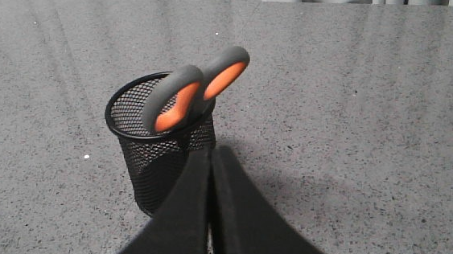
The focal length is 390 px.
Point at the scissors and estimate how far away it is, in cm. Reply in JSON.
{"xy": [195, 87], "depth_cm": 23.3}
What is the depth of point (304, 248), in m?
0.066
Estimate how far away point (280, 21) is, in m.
0.638
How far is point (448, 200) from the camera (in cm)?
32.2
